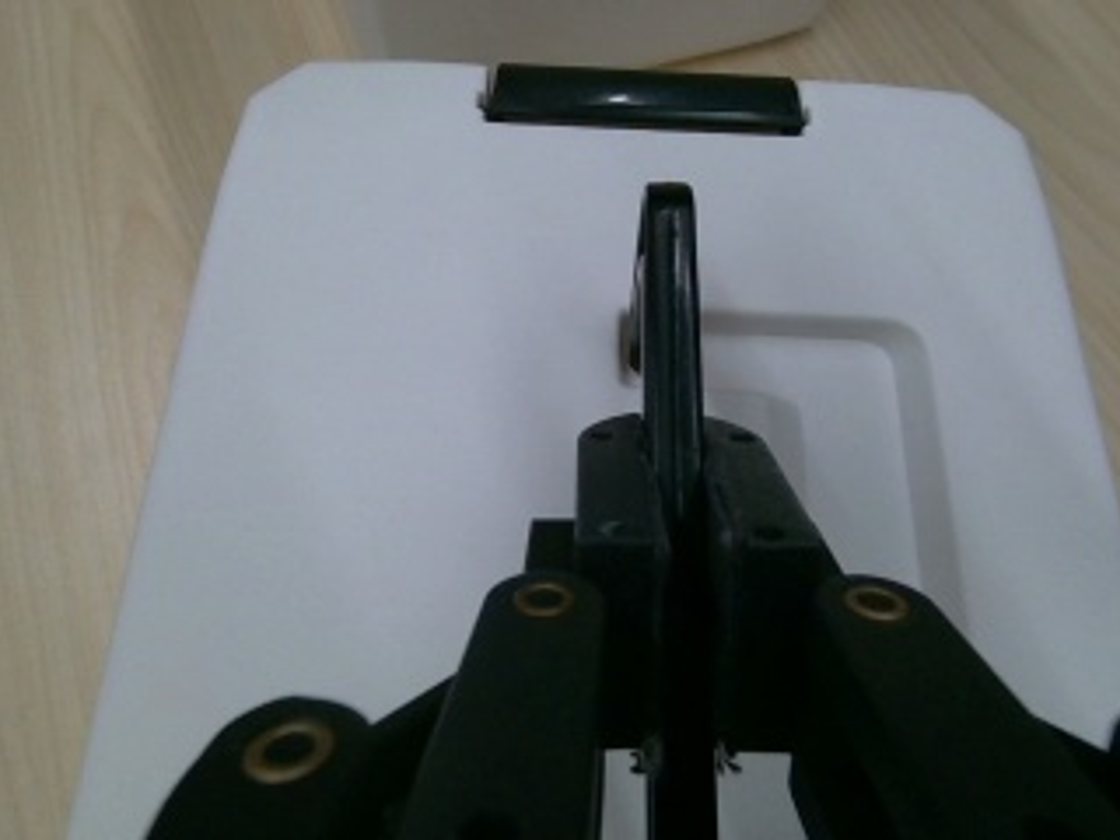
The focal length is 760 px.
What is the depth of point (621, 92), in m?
0.163
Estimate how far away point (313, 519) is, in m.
0.117
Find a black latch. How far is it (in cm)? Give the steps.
Location: (642, 92)
Endpoints: (481, 92), (803, 107)
Size in the image = √((803 − 481)² + (107 − 92)²) = 322 px
Actual size ≈ 6.9 cm
Distance = focal length × actual size ÷ size in the image = 760 × 6.9 ÷ 322 = 16.3 cm
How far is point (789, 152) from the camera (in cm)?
16.5
